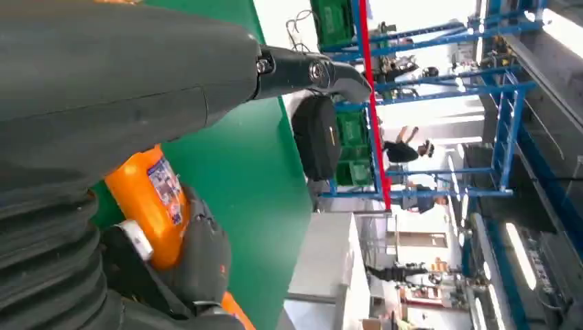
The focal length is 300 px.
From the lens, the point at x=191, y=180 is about 20.3 in away.
